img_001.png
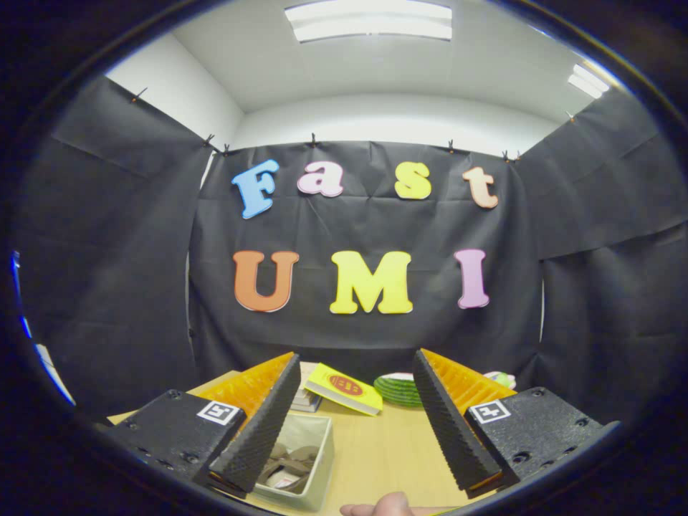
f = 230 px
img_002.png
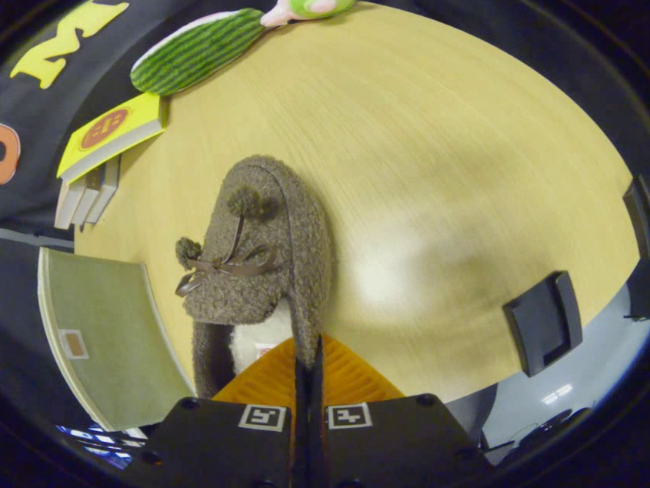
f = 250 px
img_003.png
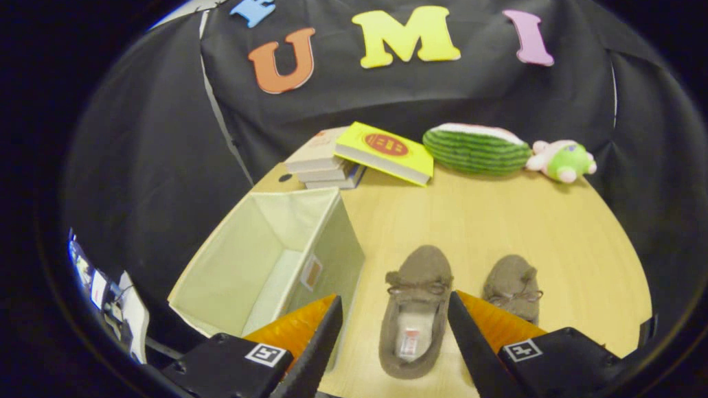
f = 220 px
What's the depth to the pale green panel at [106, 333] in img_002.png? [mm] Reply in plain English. It's about 195 mm away.
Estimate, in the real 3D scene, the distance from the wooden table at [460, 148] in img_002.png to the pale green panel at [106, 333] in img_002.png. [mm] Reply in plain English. My estimate is 423 mm.
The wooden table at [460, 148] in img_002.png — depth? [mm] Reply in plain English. 167 mm or so.
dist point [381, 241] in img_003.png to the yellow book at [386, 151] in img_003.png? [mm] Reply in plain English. It comes to 290 mm.
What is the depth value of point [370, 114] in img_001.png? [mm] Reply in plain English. The camera is 1840 mm from point [370, 114] in img_001.png.
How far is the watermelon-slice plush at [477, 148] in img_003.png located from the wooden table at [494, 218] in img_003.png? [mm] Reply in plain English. Best guess: 218 mm.
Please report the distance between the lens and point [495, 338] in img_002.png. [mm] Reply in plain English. Approximately 133 mm.
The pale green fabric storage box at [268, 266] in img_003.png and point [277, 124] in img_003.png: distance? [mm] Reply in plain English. 774 mm or so.
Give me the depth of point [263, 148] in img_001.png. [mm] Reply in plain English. Approximately 1424 mm.
